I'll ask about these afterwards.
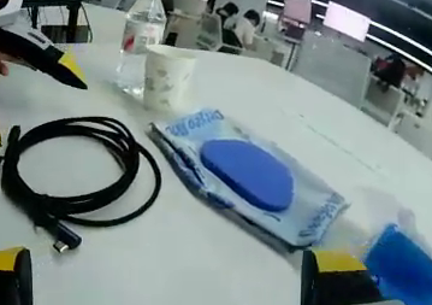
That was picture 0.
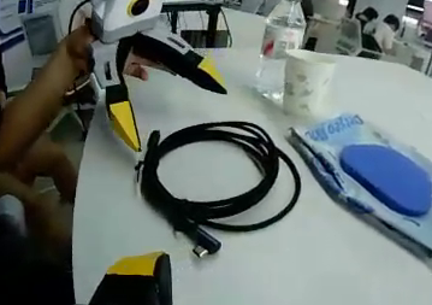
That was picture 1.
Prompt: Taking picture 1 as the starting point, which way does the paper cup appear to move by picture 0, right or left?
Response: Left

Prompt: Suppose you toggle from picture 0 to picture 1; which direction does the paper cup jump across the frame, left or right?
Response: Right

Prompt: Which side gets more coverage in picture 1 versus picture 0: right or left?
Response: Left

